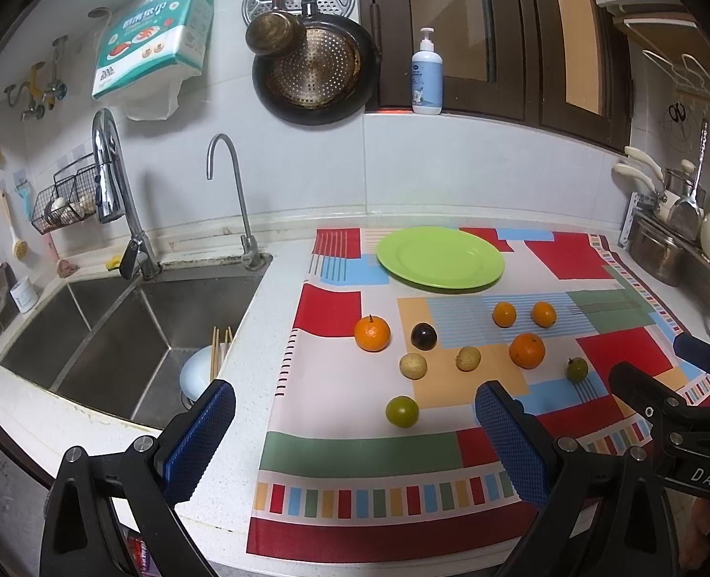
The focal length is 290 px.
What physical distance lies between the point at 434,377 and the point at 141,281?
62.0 cm

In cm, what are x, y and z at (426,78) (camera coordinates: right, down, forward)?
(13.1, -38.9, 42.9)

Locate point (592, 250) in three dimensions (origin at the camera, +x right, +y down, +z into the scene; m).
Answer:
(0.564, -0.097, 0.524)

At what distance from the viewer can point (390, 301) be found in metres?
0.40

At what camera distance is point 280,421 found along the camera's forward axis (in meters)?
0.24

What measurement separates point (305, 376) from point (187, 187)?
50.8 cm

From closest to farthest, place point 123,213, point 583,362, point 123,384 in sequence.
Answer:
point 583,362
point 123,213
point 123,384

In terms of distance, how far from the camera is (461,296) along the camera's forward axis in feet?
1.32

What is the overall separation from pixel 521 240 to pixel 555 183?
16.9 centimetres

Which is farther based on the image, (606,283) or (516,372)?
(606,283)

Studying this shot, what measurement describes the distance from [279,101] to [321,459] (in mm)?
524

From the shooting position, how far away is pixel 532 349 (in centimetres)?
26.8

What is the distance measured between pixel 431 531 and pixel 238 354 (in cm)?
27.8

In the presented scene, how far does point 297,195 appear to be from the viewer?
56.0 cm

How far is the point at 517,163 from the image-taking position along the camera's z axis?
504mm

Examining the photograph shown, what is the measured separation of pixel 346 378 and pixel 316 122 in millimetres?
436

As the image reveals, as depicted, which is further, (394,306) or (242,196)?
(242,196)

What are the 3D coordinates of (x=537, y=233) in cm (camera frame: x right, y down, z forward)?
(40.9, -12.7, 55.8)

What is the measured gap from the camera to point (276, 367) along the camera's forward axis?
1.006 ft

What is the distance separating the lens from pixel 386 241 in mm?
518

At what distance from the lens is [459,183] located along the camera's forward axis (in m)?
0.54

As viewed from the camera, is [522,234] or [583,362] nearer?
[583,362]

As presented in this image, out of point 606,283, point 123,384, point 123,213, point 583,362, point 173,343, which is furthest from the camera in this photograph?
point 173,343
